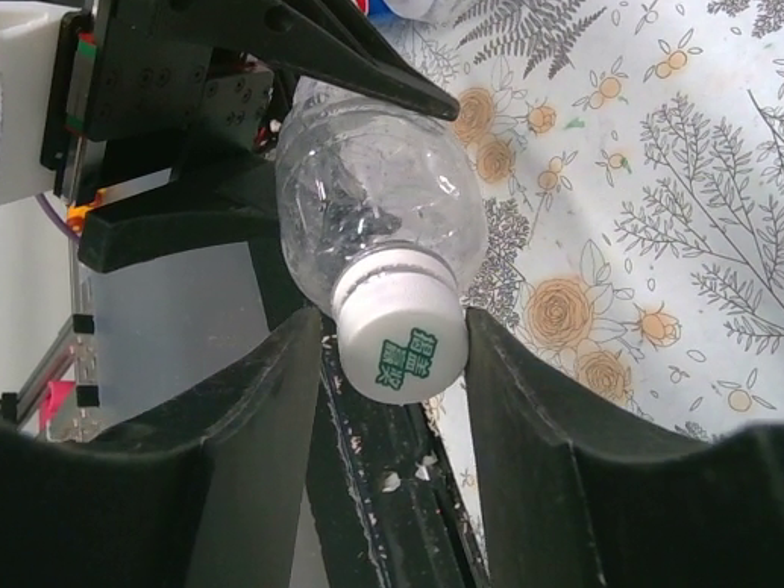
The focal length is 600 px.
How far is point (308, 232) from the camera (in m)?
0.170
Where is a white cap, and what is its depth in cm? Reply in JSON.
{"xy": [399, 312], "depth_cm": 12.7}
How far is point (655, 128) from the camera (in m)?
0.306
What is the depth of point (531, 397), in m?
0.087
